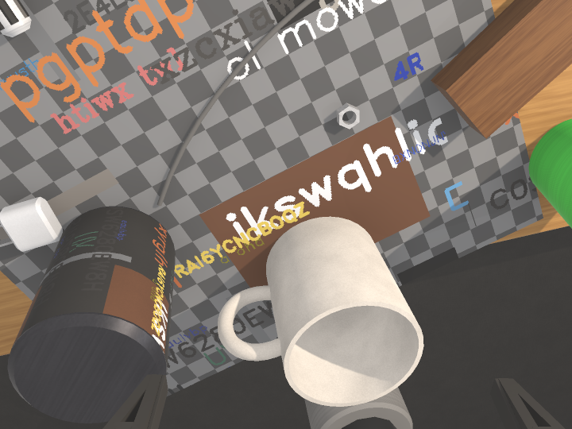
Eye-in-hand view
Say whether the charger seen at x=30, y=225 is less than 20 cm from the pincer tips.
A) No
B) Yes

A

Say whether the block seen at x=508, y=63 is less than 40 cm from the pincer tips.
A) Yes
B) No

A

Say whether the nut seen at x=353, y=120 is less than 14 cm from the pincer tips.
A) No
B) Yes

A

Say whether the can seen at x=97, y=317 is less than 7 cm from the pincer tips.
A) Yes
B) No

B

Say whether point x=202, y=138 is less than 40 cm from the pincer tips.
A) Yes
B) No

A

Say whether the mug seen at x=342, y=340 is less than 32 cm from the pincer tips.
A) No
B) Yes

B

